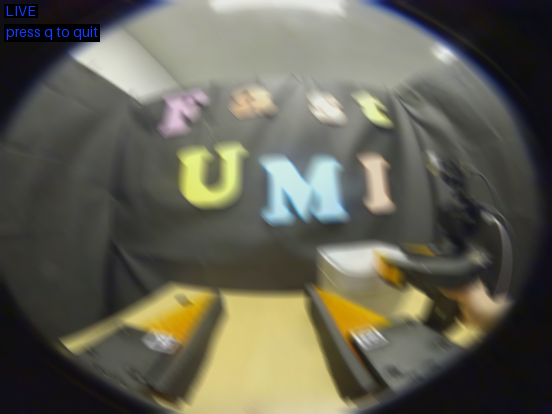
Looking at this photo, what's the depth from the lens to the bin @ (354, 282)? 319 millimetres
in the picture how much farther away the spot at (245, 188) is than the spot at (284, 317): 257 millimetres
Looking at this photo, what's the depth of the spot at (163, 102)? 913 millimetres
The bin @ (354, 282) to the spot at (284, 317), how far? 412 millimetres
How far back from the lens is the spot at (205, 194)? 830 millimetres
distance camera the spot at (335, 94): 918 millimetres
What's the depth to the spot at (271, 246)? 804 millimetres
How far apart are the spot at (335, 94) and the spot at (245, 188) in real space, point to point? 901 millimetres
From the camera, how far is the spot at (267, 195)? 828 millimetres
